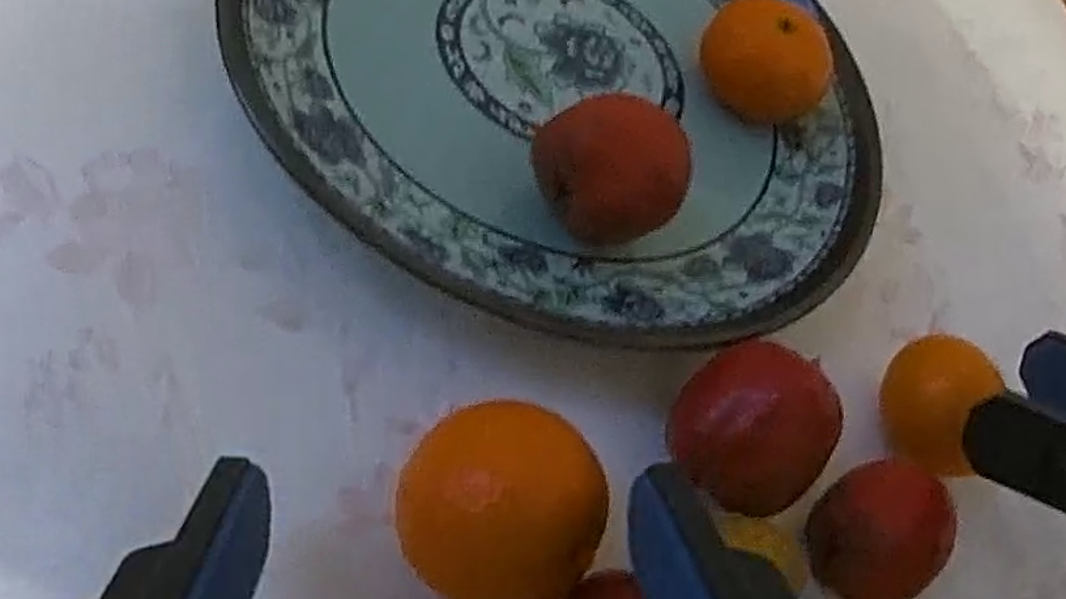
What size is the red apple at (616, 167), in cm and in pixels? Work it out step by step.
Actual size ≈ 3.0 cm
Opposite edges: (579, 102), (653, 231)
Apparent size = √((653 - 579)² + (231 - 102)²) = 149 px
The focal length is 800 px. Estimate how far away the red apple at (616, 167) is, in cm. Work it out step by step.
Depth = focal length × actual size / apparent size = 800 × 3.0 / 149 = 16.1 cm
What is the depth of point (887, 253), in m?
0.201
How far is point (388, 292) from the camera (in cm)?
16.1
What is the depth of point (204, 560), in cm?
9.0
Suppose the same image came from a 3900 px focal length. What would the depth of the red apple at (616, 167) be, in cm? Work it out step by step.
Depth = focal length × actual size / apparent size = 3900 × 3.0 / 149 = 78.5 cm
